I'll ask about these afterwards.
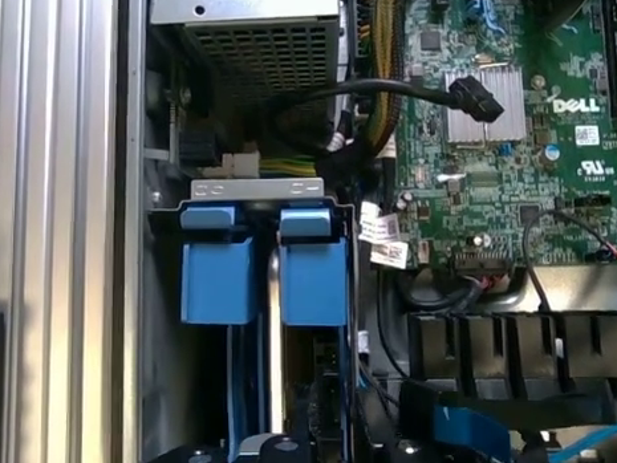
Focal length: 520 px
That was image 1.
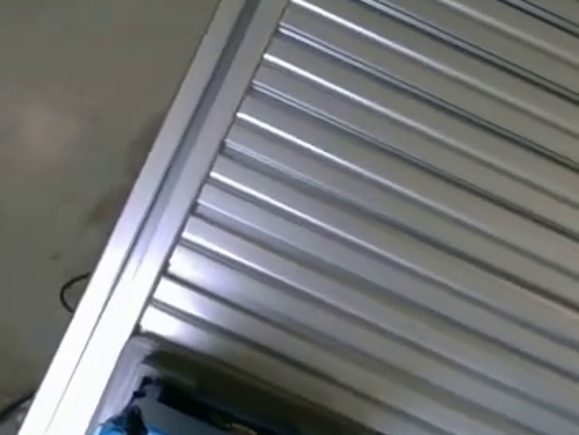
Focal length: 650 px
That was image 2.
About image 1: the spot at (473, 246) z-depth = 30.4 centimeters.
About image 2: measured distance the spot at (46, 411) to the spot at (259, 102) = 22.3 centimeters.
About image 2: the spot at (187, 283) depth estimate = 37.6 centimeters.
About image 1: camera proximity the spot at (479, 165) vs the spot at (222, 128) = The spot at (222, 128).
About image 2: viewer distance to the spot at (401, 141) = 40.6 centimeters.
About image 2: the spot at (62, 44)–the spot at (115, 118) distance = 18.1 centimeters.
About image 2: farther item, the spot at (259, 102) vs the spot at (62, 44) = The spot at (62, 44).
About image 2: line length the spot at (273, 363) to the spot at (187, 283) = 7.0 centimeters.
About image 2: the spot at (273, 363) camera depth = 37.6 centimeters.
